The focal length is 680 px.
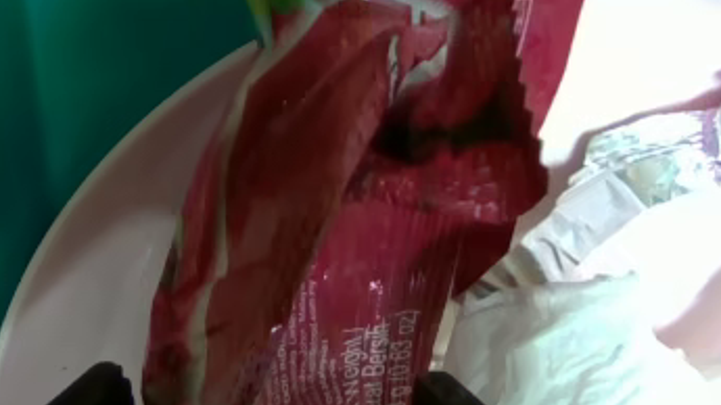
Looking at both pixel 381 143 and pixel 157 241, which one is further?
pixel 157 241

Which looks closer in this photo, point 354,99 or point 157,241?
point 354,99

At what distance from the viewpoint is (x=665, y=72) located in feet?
0.344

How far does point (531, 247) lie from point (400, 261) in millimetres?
37

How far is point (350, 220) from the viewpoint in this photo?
0.260ft

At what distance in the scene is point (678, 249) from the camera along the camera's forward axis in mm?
118

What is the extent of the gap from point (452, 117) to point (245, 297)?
33 millimetres

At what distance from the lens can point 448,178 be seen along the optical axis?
8.4cm

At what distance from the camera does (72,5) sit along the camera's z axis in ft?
0.362

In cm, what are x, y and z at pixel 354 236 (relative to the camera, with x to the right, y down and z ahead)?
(-0.1, 0.4, 8.0)

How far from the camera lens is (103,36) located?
112 mm

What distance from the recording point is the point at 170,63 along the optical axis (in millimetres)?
115

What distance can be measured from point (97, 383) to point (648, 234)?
0.087 m

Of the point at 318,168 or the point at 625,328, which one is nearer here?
the point at 318,168

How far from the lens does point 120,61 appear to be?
114 mm

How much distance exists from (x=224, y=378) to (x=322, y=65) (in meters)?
0.039

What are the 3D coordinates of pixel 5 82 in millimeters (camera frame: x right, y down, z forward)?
(-61, -20, 108)

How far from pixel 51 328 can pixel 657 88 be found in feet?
0.341

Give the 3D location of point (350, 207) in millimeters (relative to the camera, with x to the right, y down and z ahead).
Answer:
(-1, 1, 79)

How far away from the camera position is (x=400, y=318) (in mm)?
87

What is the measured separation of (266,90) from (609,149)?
57 millimetres
